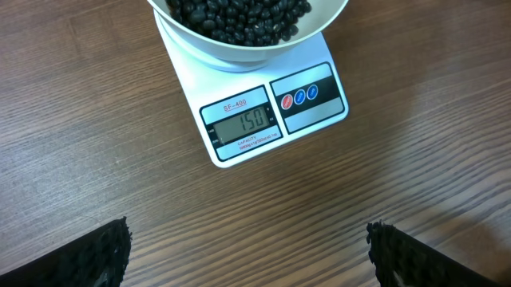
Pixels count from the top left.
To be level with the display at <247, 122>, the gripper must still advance 16.4 centimetres.
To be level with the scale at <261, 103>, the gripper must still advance 17.4 centimetres.
